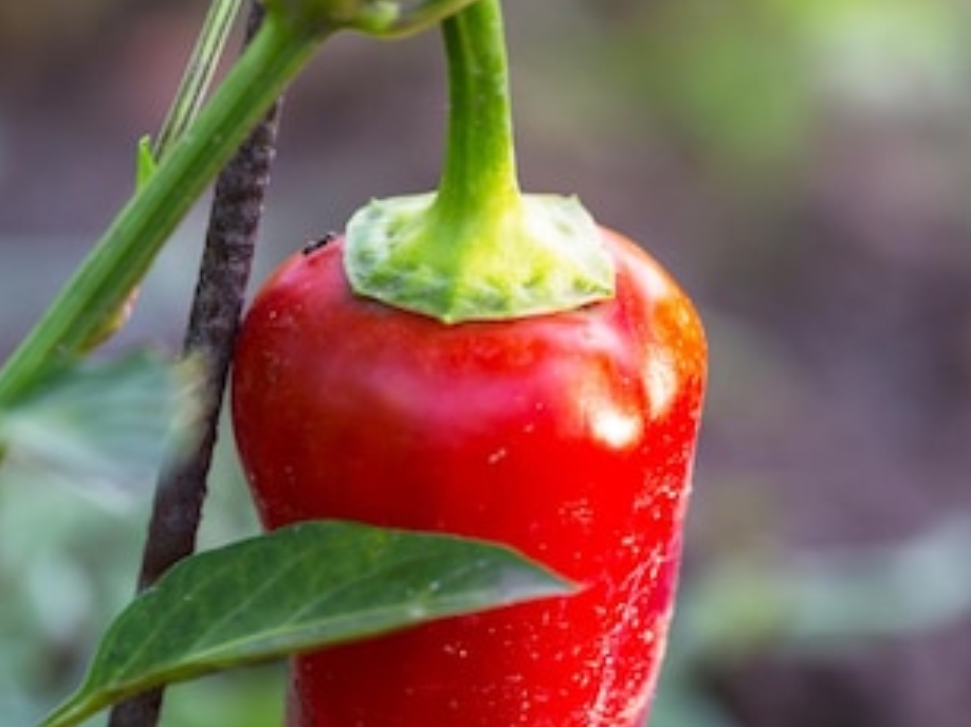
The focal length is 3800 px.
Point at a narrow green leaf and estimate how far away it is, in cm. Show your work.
Pixel: (299, 598)
Endpoints: (103, 642), (560, 579)
Span in the image = √((560 − 103)² + (642 − 579)²) = 461 px
True span ≈ 4.6 cm
Distance = focal length × true span / span in the image = 3800 × 4.6 / 461 = 37.9 cm
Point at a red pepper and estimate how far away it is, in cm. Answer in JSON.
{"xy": [452, 709], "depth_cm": 40.8}
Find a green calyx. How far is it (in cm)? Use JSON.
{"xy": [480, 173], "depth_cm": 39.9}
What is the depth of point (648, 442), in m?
0.403
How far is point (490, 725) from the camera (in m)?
0.411
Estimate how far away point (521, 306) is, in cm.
39.7
